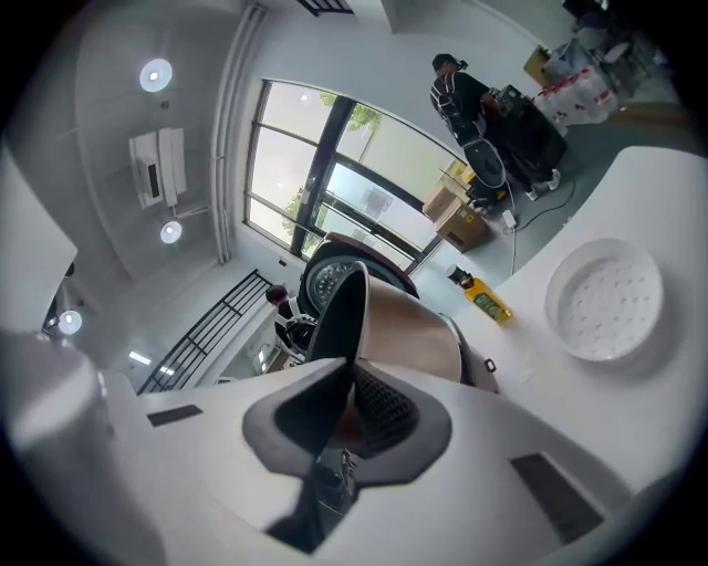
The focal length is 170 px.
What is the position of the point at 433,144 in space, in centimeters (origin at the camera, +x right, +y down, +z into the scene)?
(116.0, -201.8, 193.7)

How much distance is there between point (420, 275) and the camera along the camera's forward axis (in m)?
2.94

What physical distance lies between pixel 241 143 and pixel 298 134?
1.35 m

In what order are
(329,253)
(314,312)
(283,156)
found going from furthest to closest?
(283,156) > (314,312) > (329,253)

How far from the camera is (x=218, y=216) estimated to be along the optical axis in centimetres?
340.3

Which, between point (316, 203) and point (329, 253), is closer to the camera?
point (329, 253)

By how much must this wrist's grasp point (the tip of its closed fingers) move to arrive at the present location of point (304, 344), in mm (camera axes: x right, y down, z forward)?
(-384, 451, 1122)

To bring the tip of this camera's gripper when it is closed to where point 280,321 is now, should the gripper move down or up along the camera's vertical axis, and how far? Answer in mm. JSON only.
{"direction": "down", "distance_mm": 294}

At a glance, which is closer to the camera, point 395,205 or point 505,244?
point 505,244

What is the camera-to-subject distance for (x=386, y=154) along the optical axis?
2277 mm

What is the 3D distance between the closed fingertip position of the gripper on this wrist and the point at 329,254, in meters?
0.23

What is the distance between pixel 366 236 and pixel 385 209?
0.66 metres

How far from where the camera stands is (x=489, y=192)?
161.2 centimetres

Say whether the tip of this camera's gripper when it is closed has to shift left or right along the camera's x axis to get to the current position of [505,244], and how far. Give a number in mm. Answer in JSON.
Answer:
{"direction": "right", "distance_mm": 1494}

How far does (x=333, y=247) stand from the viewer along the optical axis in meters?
0.29

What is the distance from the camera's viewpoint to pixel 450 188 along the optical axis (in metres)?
1.98

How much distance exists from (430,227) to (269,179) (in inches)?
139.05

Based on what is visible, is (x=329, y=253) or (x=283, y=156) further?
(x=283, y=156)

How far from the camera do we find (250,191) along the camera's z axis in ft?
11.40

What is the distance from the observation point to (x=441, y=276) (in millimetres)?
2229

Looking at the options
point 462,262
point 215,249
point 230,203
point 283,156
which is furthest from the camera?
point 215,249

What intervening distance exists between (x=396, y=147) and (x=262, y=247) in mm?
3851

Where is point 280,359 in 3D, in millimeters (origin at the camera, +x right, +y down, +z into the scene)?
(-3478, 3737, 6998)

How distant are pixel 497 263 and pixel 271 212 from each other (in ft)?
14.53

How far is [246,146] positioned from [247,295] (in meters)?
3.77

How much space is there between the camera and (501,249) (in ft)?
4.39

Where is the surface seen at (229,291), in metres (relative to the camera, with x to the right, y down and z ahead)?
(-3.473, 0.313, 3.993)
